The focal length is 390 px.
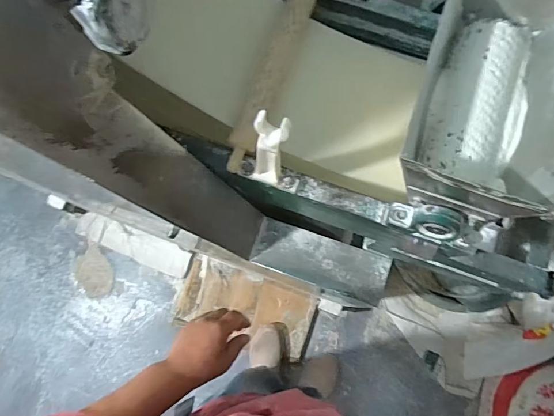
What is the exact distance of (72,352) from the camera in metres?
1.257

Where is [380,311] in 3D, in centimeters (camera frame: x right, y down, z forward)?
(33.6, 33.4, 126.0)

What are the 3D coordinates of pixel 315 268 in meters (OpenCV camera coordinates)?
(0.074, 0.117, 0.758)

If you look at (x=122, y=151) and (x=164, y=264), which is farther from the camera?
(x=164, y=264)

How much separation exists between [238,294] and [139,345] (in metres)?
0.369

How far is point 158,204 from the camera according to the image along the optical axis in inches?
21.04

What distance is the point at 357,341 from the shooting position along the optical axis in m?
1.252

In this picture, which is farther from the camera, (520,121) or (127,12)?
(520,121)

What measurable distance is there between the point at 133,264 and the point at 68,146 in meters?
1.002

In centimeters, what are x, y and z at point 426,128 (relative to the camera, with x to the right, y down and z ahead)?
(20.8, -11.0, 54.4)

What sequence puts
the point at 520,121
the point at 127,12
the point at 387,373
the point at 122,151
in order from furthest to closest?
1. the point at 387,373
2. the point at 520,121
3. the point at 122,151
4. the point at 127,12

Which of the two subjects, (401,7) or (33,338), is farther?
(33,338)

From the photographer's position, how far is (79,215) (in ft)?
4.316

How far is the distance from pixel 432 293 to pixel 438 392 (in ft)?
1.122

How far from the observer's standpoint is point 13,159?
3.681ft

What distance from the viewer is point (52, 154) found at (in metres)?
0.386

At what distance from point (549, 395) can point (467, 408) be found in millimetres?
264

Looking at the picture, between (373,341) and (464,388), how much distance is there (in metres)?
0.295

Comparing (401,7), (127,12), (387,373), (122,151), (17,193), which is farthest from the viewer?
(17,193)

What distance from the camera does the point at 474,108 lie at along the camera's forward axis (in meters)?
0.515

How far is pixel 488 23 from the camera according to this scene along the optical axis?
1.798 ft

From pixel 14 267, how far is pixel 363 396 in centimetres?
122.4

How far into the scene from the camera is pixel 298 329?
4.004ft
